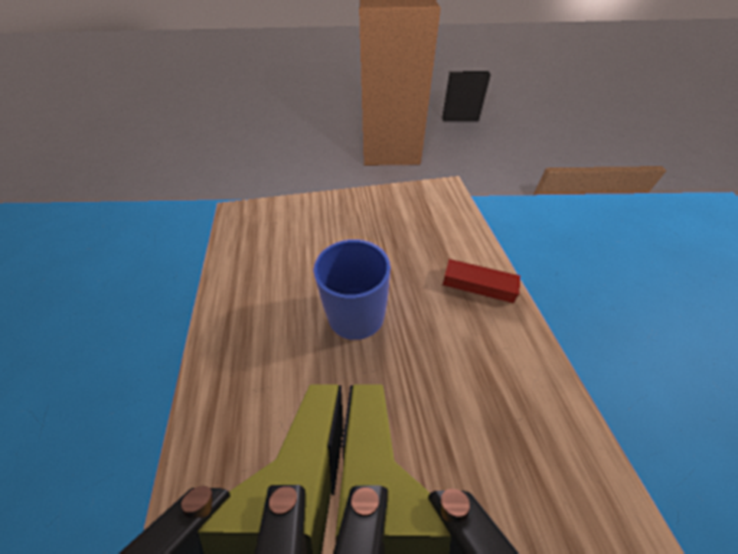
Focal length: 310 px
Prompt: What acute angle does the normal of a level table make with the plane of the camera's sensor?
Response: 51 degrees

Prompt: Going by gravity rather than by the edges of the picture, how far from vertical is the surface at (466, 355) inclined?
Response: 90 degrees

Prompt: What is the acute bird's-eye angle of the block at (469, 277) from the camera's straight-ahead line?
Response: 70 degrees

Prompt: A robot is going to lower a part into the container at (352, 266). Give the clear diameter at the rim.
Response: 2 inches

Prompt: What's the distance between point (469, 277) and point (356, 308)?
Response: 5 inches

